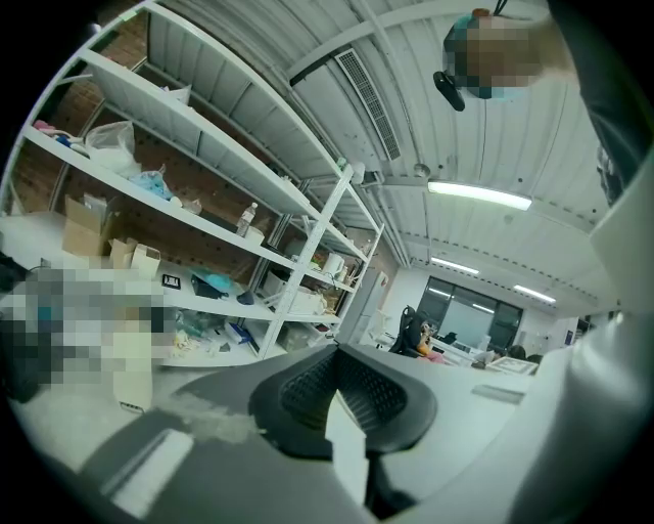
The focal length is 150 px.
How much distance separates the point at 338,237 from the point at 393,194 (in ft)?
5.99

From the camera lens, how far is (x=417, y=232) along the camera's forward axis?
10.795 ft

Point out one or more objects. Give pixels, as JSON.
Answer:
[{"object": "ceiling strip light", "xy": [478, 194]}]

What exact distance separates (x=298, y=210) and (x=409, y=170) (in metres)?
1.80

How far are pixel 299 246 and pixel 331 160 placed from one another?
86.5 cm

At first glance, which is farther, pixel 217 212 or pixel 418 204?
pixel 418 204

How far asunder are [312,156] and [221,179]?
778 mm

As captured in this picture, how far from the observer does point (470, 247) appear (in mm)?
2612

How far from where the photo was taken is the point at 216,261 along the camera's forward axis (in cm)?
119.0

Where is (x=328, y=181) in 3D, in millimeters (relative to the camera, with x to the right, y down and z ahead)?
(-15, -816, 1410)

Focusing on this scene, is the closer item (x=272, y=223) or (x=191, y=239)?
(x=191, y=239)

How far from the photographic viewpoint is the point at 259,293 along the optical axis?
1.48 m

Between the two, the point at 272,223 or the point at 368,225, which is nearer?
the point at 272,223

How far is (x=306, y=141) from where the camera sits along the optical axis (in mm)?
926

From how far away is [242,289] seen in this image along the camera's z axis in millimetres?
1280

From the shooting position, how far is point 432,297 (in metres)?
4.38

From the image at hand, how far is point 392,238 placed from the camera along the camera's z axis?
10.963ft

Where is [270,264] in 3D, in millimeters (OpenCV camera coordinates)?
(-637, 2, 1579)
